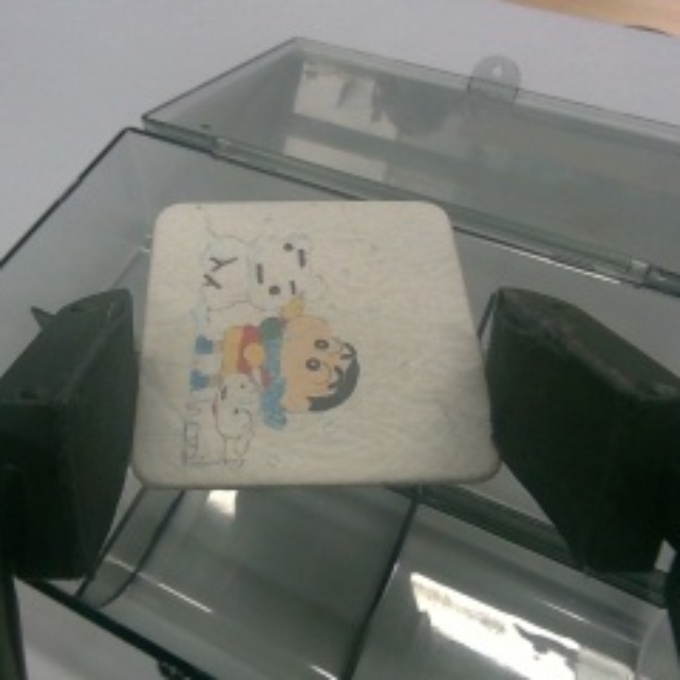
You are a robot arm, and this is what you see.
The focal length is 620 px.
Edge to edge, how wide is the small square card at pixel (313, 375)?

5.1 cm

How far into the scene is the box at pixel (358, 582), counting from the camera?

15.5 cm

